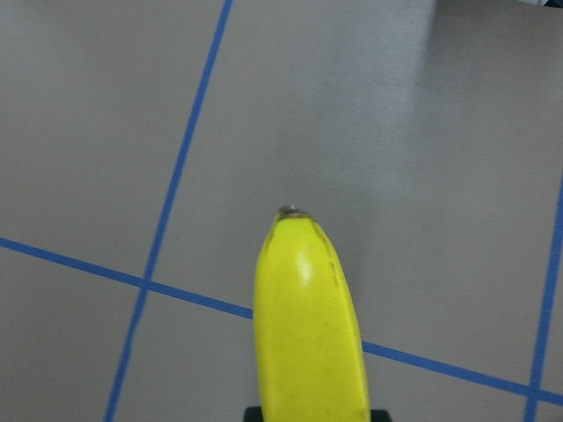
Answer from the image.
Input: What distance is the point at 352,52 from the camera at? Report lengths in cm.
Output: 46 centimetres
Input: What is the distance between the camera and the point at 194,68? Report lengths in cm.
Output: 48 centimetres
Input: distance the point at 158,357 and the point at 352,52
Report lengths in cm.
Output: 40 centimetres
Input: How much distance separates the camera from the point at 177,258? Report lengths in cm.
Output: 45 centimetres
Input: At what distance from the camera does the point at 205,193 appear? Report lengths in cm.
Output: 45 centimetres
Input: How far do you reckon the point at 194,68 is from the point at 65,355? Report lengths in cm.
Output: 36 centimetres
Input: Depth reading at the point at 158,357? Report lengths in cm.
Output: 43 centimetres
